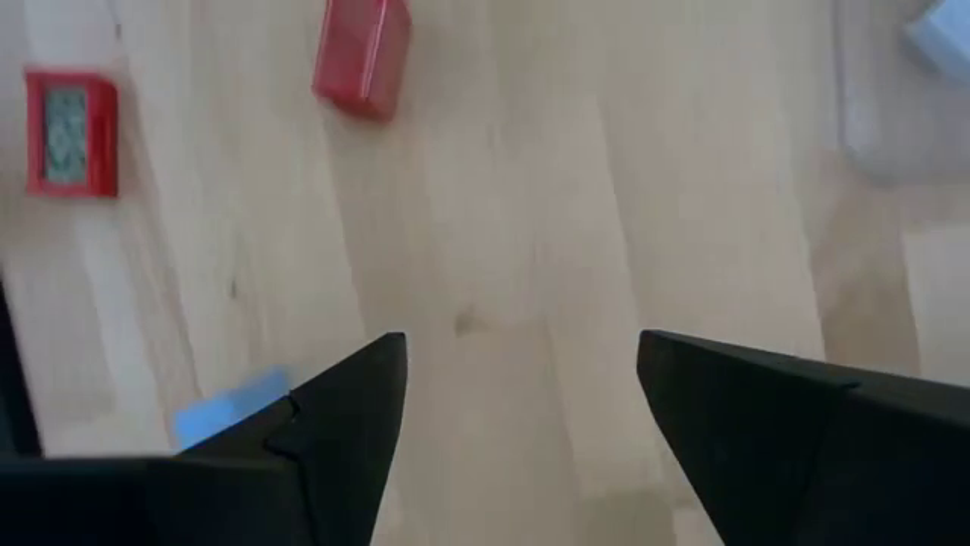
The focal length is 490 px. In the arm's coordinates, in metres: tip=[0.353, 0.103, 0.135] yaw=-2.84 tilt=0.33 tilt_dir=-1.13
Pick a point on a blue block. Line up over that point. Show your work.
Blue block: at (229, 410)
Where the gripper would land: (517, 300)
Error right in the image ≈ -0.122 m
Error up in the image ≈ -0.044 m
Image right, in the arm's axes = (cos(yaw), sin(yaw)) = (cos(-2.84), sin(-2.84)) = (-0.955, -0.297)
Image up, in the arm's axes = (-sin(yaw), cos(yaw)) = (0.297, -0.955)
Move = error right × image right + error up × image up = -0.122 × (-0.955, -0.297) + (-0.044) × (0.297, -0.955) = (0.103, 0.078) m
Goal = tip + move = (0.353, 0.103) + (0.103, 0.078) = (0.456, 0.181) m
Length of the move = √(0.103² + 0.078²) = 0.129 m
Lined up already (within 0.02 m)? 0.129 ≥ 0.02, so no
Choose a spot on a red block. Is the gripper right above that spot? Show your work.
Red block: at (361, 53)
Where the gripper would land: (517, 300)
Error right in the image ≈ -0.068 m
Error up in the image ≈ 0.109 m
Image right, in the arm's axes = (cos(yaw), sin(yaw)) = (cos(-2.84), sin(-2.84)) = (-0.955, -0.297)
Image up, in the arm's axes = (-sin(yaw), cos(yaw)) = (0.297, -0.955)
Move = error right × image right + error up × image up = -0.068 × (-0.955, -0.297) + 0.109 × (0.297, -0.955) = (0.097, -0.084) m
Goal = tip + move = (0.353, 0.103) + (0.097, -0.084) = (0.450, 0.019) m
Length of the move = √(0.097² + (-0.084)²) = 0.128 m
Lined up (within 0.02 m)? 0.128 ≥ 0.02, so no
